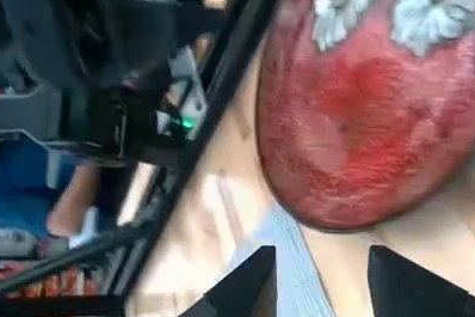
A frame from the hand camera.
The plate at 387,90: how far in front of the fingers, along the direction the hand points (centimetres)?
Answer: approximately 14.1 cm
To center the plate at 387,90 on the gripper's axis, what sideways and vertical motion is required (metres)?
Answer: 0.048 m to the right / 0.035 m up
